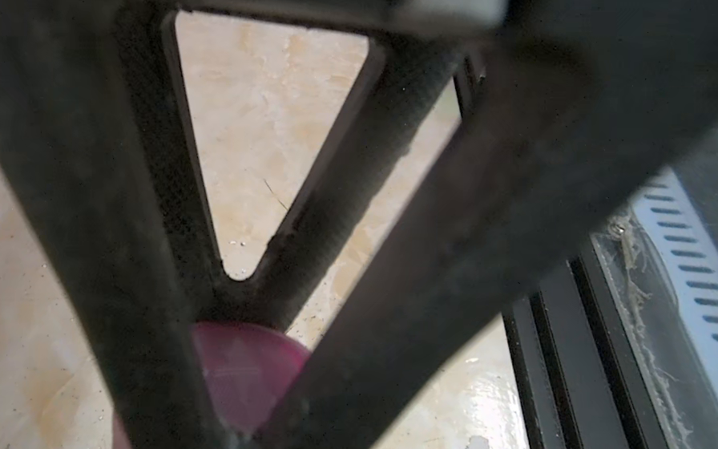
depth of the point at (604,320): 364 mm
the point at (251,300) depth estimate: 98 mm
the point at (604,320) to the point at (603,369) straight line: 29 mm
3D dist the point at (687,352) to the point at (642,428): 56 mm
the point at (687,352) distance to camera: 356 mm
